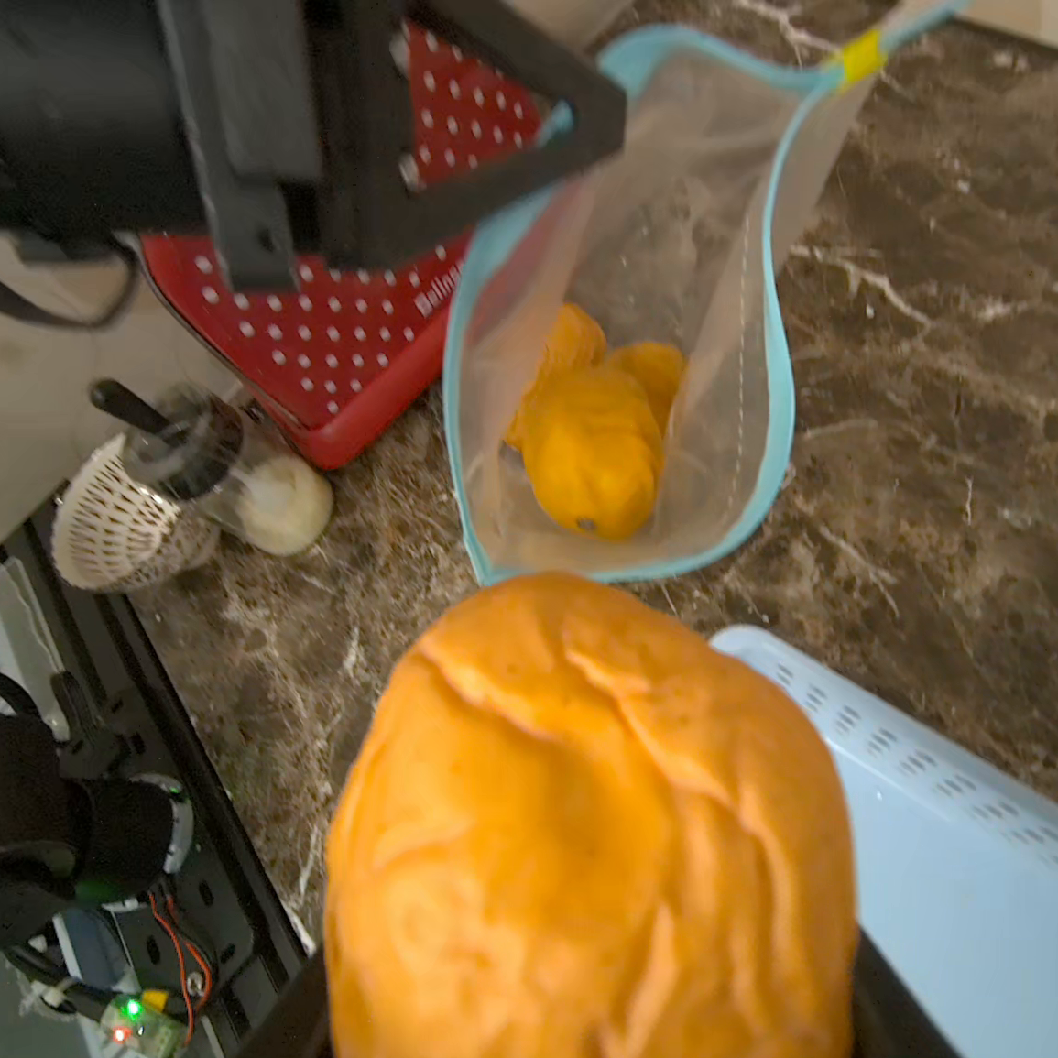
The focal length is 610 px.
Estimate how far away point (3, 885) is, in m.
0.27
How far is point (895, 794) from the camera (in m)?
0.29
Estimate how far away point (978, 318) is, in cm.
36.4
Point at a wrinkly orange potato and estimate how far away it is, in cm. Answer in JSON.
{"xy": [592, 835], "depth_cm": 6.5}
